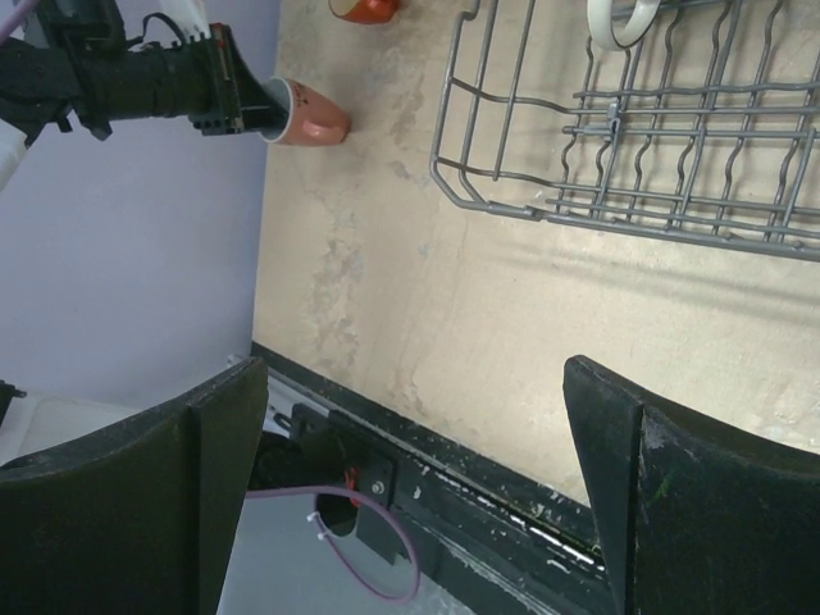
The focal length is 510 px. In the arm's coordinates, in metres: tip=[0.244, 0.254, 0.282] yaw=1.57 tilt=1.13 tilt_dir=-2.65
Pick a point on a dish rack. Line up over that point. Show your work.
Dish rack: at (730, 133)
Going straight down, the gripper lands at: (699, 344)
Gap right in the image ~ 0.026 m
Gap up in the image ~ 0.135 m
Image right, in the arm's axes = (cos(yaw), sin(yaw)) = (cos(1.57), sin(1.57)) = (0.001, 1.000)
Image up, in the arm's axes = (-sin(yaw), cos(yaw)) = (-1.000, 0.001)
Move = gap right * image right + gap up * image up = 0.026 * (0.001, 1.000) + 0.135 * (-1.000, 0.001) = (-0.135, 0.026) m
New position = tip + move = (0.244, 0.254) + (-0.135, 0.026) = (0.109, 0.280) m
Distance to move = sqrt((-0.135)**2 + 0.026**2) = 0.137 m
Lined up already (within 0.02 m)? 0.137 >= 0.02, so no
